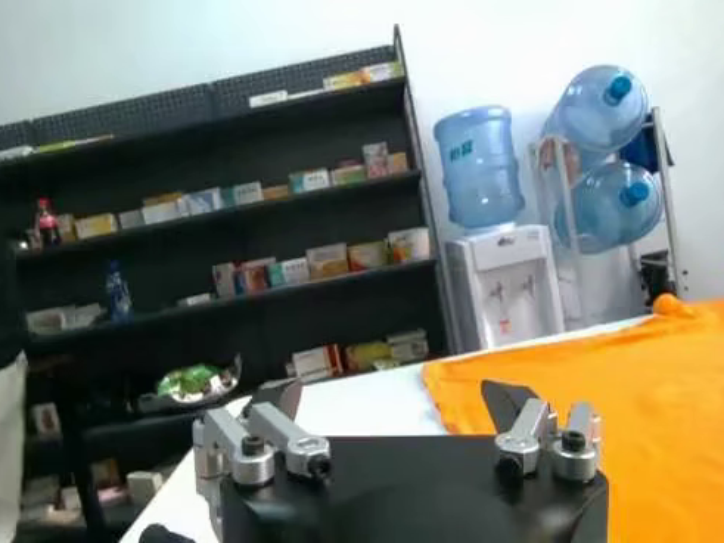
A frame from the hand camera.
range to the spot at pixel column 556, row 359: 23.3 inches
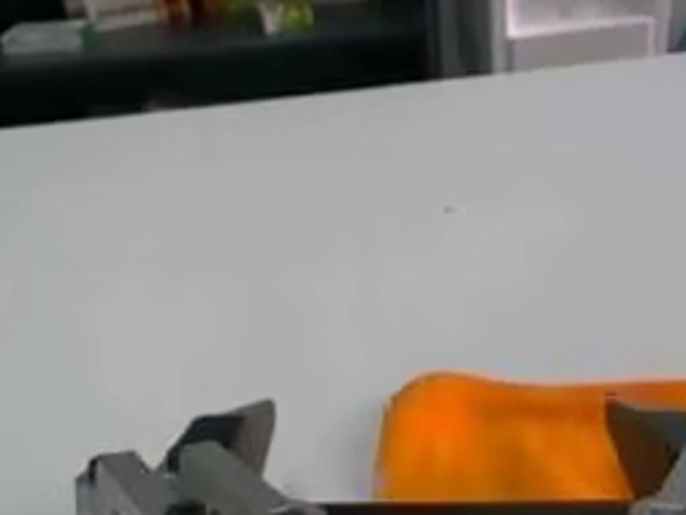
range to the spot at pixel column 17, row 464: 10.3 inches
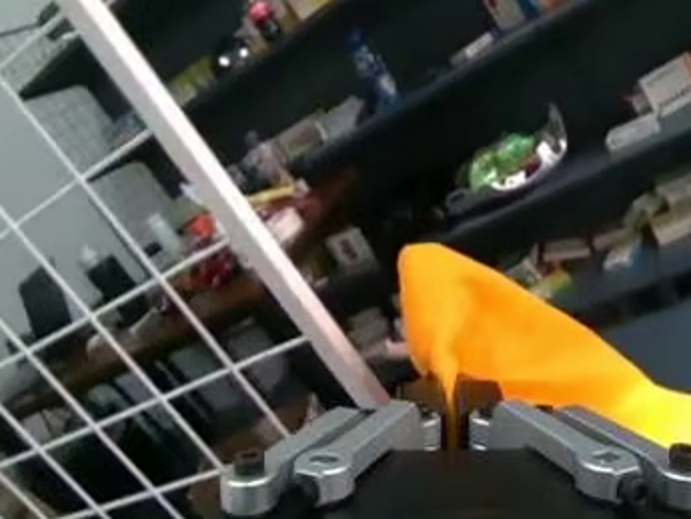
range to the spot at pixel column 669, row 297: 65.5 inches
